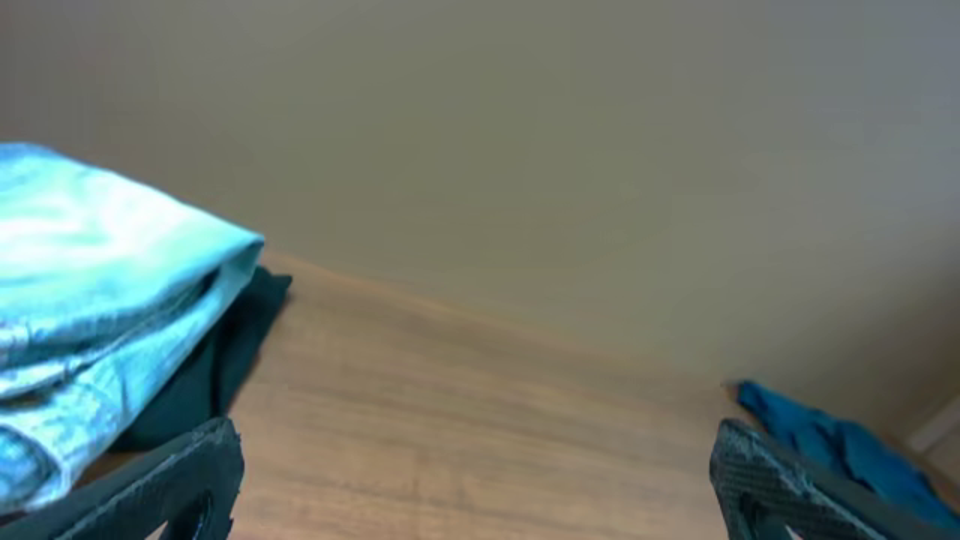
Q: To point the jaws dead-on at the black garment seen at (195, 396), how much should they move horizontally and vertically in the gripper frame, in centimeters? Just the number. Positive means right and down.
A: (-19.1, 14.6)
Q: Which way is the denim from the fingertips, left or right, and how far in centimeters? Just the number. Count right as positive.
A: -25.3
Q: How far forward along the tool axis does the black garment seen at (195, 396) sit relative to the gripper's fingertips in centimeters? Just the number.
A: 18.2
